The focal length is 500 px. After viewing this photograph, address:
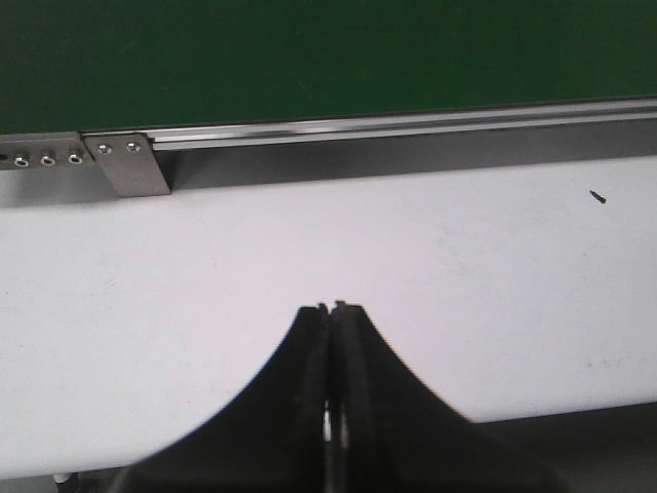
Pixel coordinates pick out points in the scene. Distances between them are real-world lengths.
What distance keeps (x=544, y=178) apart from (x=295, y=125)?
0.192m

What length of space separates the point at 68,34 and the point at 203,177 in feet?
0.382

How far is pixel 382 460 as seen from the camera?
61 mm

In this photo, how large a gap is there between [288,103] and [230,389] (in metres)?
0.171

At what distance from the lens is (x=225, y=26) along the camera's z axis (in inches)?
12.42

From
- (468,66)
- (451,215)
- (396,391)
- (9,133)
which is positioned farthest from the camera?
(451,215)

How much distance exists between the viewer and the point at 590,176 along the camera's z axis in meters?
0.370

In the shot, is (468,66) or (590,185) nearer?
(468,66)

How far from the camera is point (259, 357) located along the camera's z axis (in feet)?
0.990

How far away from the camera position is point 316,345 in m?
0.099

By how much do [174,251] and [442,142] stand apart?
208mm

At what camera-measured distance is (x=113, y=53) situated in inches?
11.94

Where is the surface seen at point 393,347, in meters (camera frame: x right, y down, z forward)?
(0.039, 0.075, 0.307)

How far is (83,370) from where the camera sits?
0.961 ft

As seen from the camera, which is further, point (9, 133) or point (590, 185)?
point (590, 185)

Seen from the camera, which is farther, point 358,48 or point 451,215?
point 451,215

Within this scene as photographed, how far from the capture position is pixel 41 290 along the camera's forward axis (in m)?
0.311

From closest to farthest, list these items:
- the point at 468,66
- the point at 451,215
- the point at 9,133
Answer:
the point at 9,133, the point at 468,66, the point at 451,215

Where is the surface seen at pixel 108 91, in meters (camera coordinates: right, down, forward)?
(-0.128, -0.076, 0.295)

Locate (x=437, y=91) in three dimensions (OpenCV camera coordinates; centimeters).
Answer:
(6.6, -8.0, 30.7)

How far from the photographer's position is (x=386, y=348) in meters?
0.095

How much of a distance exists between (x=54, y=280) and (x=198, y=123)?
0.444 ft

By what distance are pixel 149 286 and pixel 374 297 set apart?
0.465 ft
